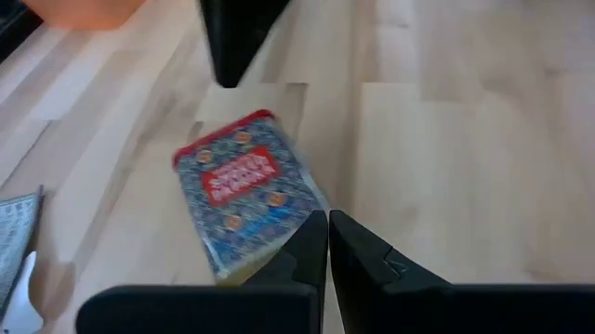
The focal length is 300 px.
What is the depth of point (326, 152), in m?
0.212
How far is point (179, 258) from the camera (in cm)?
18.4
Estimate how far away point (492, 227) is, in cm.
16.7
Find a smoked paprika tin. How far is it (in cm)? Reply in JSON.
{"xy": [253, 194], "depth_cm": 14.8}
